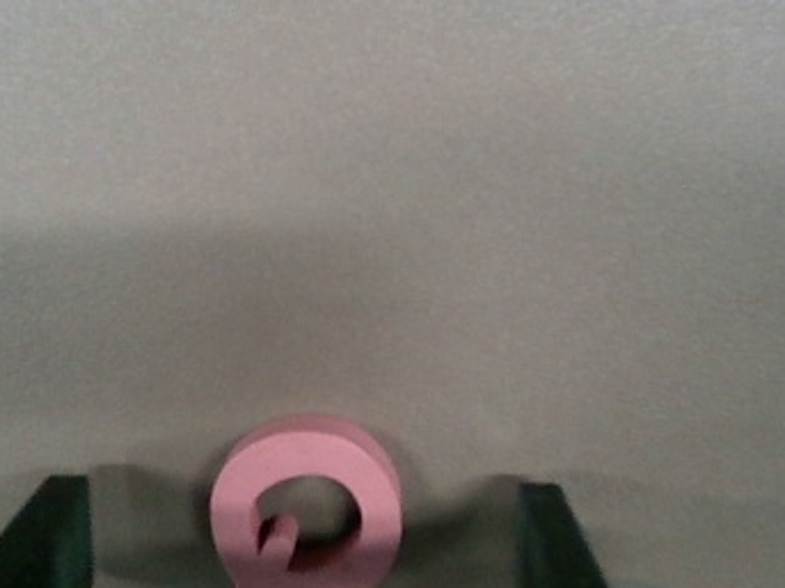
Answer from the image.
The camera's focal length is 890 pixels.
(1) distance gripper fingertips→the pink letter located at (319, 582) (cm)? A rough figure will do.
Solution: 2 cm.
